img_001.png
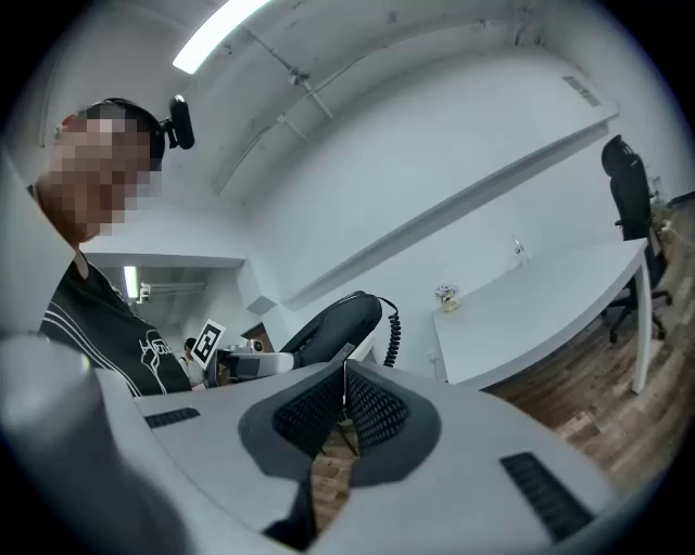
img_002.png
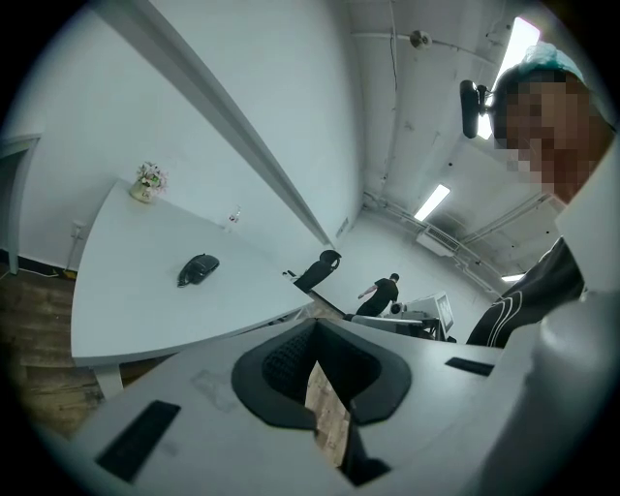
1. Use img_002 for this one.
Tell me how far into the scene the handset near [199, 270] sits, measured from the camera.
0.35 m
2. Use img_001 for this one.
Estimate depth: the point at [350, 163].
1.34 m
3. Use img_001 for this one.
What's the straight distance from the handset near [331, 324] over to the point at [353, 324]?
0.02 m
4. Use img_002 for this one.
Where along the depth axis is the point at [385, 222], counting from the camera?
3.83 m
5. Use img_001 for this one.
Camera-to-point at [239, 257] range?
1.62 m
